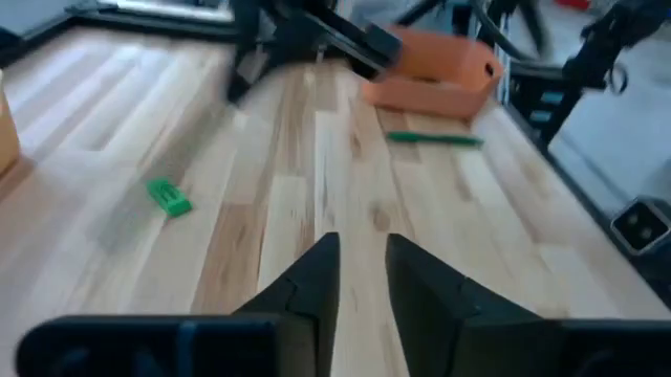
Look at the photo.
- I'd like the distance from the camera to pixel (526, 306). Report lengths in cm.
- About 27.8 cm
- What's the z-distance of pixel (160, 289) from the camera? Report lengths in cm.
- About 24.4 cm
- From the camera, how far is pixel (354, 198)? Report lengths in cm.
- About 34.8 cm
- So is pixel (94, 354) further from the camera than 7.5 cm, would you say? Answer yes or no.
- No
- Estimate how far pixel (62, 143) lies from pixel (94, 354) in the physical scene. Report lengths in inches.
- About 16.2 in
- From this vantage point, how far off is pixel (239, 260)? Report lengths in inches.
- About 10.7 in
